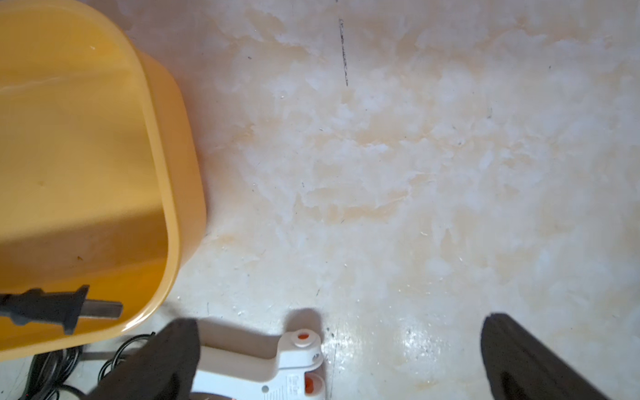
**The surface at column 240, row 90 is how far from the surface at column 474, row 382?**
~26.7 centimetres.

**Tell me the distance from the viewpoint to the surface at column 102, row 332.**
~17.3 centimetres.

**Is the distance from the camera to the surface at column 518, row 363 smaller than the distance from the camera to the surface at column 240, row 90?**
Yes.

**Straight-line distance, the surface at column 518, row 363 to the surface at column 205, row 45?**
~23.3 centimetres.

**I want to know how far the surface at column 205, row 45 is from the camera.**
~21.2 centimetres.

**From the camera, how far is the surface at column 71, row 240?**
~23.4 centimetres.

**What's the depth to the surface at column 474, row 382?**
~24.2 centimetres.

